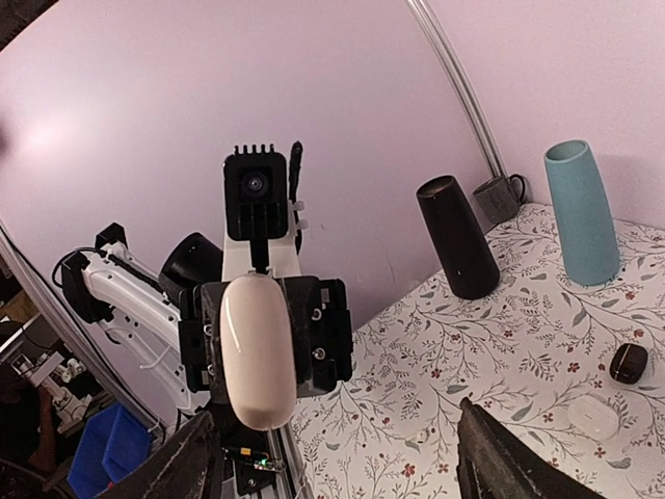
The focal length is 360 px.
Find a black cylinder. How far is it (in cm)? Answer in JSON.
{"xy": [458, 238], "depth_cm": 55.2}
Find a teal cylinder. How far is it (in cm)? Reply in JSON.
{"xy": [585, 224], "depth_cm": 40.9}
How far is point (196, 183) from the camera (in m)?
0.634
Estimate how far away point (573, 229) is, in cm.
42.7
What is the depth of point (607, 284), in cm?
43.5
